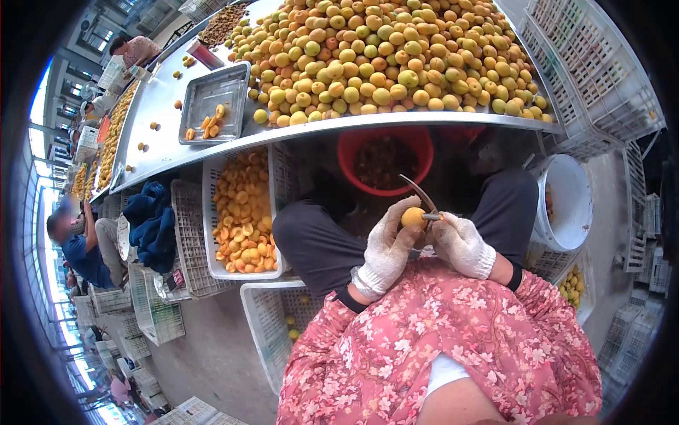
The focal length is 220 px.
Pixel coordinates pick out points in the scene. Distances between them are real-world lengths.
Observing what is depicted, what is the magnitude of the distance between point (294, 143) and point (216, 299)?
35.42 inches

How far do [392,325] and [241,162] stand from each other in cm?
82.8

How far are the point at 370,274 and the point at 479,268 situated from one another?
16.1 cm

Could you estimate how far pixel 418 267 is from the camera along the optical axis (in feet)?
1.123

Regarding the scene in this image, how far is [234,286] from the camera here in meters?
0.877

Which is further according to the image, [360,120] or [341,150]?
[341,150]

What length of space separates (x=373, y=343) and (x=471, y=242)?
0.598 ft

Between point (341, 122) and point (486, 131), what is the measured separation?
2.141 ft

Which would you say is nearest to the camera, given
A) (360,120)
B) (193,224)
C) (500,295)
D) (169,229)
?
(500,295)

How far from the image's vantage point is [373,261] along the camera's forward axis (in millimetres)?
308

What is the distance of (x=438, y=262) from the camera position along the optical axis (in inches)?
13.83

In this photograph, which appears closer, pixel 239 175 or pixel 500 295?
pixel 500 295

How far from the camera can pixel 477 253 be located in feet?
0.829

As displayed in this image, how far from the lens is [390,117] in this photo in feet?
1.349

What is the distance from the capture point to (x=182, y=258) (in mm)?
640

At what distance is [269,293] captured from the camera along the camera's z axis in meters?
0.807

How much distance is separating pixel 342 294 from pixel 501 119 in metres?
0.517

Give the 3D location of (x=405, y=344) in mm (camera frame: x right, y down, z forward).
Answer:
(67, 155, 214)

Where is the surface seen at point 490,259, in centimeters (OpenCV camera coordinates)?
(20.5, 6.9, 25.7)

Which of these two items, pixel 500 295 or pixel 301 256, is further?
pixel 301 256

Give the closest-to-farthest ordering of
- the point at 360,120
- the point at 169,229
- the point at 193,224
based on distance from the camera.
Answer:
1. the point at 360,120
2. the point at 169,229
3. the point at 193,224

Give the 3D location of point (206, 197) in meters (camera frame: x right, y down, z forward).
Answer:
(-0.571, -0.060, 0.742)

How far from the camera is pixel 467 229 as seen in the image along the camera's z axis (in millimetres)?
263
